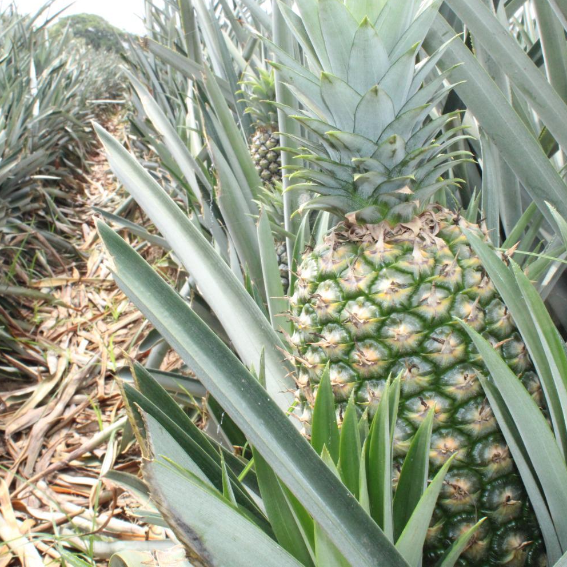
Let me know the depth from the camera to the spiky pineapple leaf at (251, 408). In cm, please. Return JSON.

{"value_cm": 42.9}

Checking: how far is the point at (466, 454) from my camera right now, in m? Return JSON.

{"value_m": 0.498}

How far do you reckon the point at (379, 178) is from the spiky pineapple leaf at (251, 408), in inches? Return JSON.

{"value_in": 8.5}

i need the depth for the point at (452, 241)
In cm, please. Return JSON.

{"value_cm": 52.7}

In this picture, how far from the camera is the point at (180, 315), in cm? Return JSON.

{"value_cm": 45.0}

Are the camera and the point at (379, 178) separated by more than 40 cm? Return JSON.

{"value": true}

